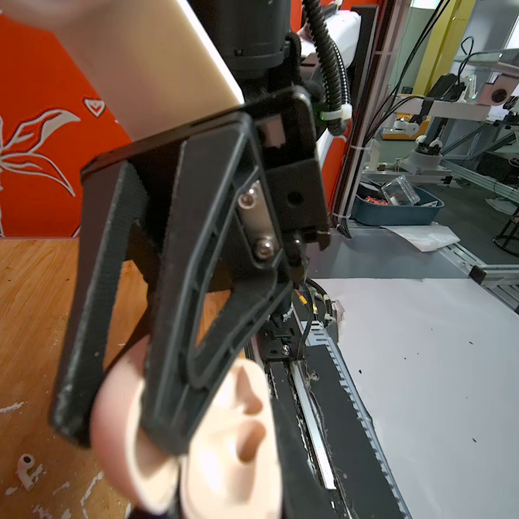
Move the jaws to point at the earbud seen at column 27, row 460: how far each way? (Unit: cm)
left by 20.6 and down by 22.8

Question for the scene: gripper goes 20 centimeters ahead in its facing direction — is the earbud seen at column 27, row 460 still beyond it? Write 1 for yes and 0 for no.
0

